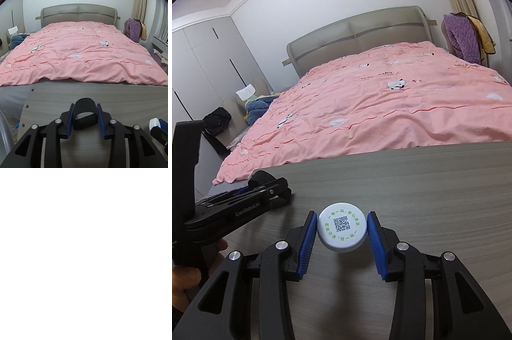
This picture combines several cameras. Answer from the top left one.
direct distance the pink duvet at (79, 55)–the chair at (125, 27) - 136.1 cm
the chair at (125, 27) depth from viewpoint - 106.9 cm
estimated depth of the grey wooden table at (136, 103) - 15.0 cm
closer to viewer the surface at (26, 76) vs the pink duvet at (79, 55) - The surface at (26, 76)
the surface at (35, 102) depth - 14.2 cm
